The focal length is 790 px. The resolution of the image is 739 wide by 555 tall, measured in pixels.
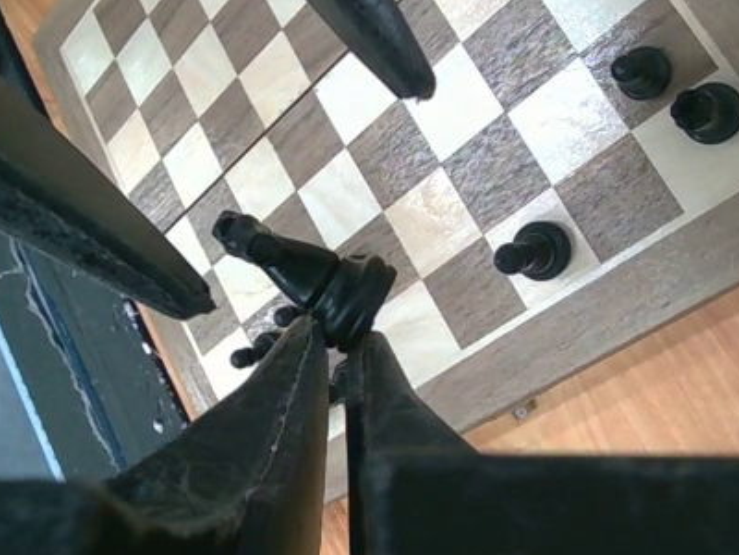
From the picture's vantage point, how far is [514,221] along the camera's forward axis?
0.27 metres

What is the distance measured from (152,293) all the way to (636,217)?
0.571 ft

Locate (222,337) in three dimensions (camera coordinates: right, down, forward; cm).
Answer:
(-6.6, 2.7, 35.8)

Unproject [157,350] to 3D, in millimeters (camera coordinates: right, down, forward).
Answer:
(-113, 39, 426)

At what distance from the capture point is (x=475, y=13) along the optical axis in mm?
267

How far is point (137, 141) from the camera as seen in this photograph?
378mm

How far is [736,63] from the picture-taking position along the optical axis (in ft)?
0.73

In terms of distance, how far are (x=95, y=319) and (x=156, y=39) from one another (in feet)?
0.57

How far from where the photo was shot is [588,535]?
0.109ft

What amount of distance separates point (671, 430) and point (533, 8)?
14.9cm

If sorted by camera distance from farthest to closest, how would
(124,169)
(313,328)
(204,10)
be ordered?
(124,169) → (204,10) → (313,328)

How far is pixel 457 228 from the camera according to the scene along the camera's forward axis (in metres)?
0.28

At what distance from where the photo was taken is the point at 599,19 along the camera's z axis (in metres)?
0.24

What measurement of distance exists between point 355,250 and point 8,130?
8.25 inches

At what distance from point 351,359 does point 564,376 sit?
0.16 m

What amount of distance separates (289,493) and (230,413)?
1.08 inches

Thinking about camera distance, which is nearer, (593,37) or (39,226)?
(39,226)

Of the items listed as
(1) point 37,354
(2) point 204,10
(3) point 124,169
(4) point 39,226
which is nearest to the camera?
(4) point 39,226

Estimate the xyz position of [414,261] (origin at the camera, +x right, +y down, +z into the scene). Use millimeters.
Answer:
(17, -6, 294)

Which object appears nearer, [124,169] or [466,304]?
[466,304]

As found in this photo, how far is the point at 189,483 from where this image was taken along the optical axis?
0.260 ft

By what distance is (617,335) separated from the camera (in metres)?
0.25
